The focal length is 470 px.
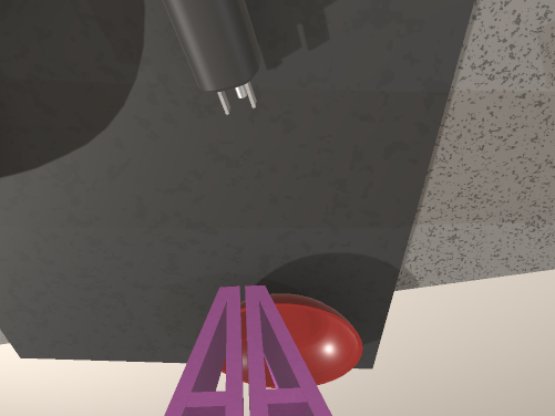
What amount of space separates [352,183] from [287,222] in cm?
4.9

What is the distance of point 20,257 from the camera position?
322mm

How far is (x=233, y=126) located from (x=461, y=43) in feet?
0.379

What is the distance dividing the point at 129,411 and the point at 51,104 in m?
2.147

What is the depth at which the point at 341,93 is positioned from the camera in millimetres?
236

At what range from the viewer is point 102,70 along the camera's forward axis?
0.748 ft

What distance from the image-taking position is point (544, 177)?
0.274 meters

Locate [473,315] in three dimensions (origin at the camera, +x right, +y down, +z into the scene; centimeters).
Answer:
(62.5, 34.6, 154.1)

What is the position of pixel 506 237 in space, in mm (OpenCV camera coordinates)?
(145, 19, 306)

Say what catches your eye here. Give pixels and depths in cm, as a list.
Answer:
- bowl [311,338]: 37.6 cm
- charger [213,23]: 17.8 cm

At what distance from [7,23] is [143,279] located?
7.39 inches

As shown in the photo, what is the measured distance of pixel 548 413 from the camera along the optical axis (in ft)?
6.501

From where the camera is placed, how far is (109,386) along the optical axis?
192.5cm

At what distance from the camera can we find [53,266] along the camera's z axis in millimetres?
328

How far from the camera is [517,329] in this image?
158.6cm
